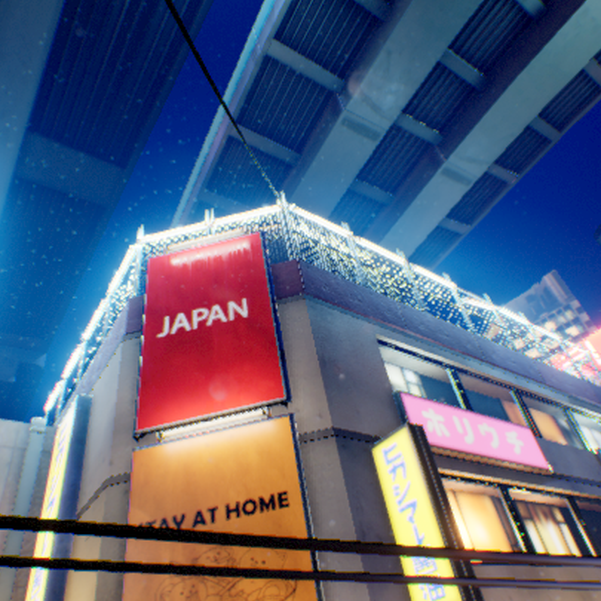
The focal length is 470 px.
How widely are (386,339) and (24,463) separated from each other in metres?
8.41

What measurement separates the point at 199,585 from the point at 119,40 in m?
19.3

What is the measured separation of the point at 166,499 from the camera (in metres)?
7.03

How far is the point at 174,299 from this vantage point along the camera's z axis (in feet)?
32.1

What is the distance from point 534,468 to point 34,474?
36.1 feet

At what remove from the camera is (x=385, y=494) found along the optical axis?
717cm

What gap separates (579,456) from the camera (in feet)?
40.7

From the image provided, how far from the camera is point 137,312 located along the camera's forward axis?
1005 cm

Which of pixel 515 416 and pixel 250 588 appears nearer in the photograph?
pixel 250 588

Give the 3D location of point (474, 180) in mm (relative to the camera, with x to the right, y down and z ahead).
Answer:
(8066, -5470, 22309)

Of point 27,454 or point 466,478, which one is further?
point 27,454

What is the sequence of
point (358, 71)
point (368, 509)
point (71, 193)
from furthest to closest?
point (71, 193) > point (358, 71) > point (368, 509)

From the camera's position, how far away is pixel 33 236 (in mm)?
24357

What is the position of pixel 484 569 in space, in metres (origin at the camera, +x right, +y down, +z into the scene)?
(3.01, 4.42, 7.50)

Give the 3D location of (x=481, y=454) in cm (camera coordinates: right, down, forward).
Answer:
(365, 314, 935)

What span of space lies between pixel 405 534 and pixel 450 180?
1859cm

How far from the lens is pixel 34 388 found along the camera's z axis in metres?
30.6

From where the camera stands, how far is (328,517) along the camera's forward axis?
21.8 ft

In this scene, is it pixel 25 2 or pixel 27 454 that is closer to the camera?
pixel 27 454

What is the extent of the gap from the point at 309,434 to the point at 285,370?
121cm

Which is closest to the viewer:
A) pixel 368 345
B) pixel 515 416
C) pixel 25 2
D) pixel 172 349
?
pixel 172 349

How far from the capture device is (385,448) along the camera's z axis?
747cm

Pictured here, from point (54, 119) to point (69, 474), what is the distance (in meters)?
16.8
